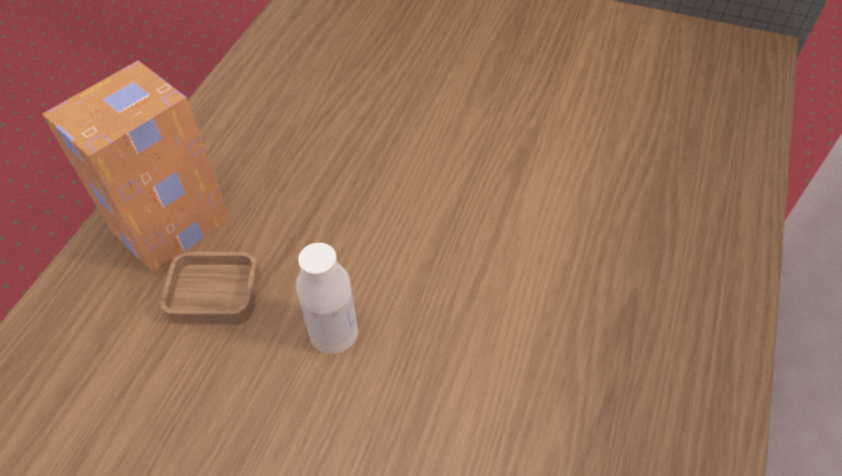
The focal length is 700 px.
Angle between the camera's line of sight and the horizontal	53°
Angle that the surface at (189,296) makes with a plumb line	90°
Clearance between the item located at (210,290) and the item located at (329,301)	5.9 centimeters
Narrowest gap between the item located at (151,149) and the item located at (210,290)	1.5 centimeters
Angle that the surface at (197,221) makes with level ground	90°
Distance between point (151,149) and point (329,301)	20.9 centimeters
